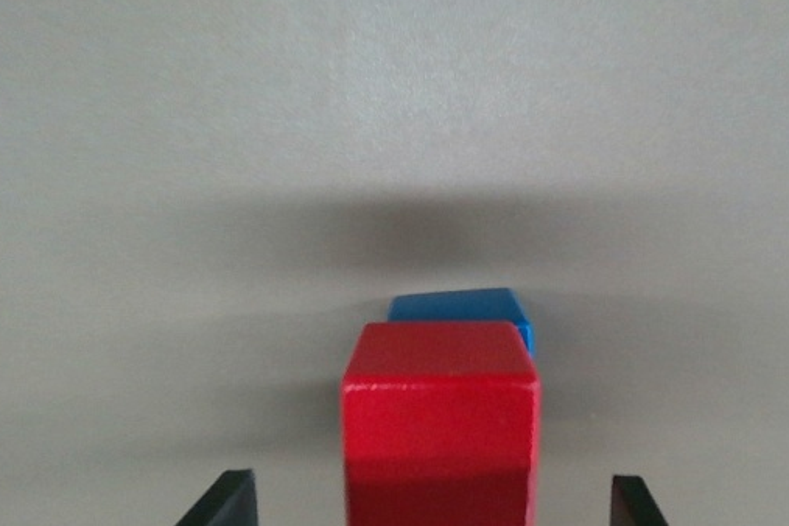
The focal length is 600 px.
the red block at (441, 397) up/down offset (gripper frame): 3 cm up
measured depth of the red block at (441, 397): 15 cm
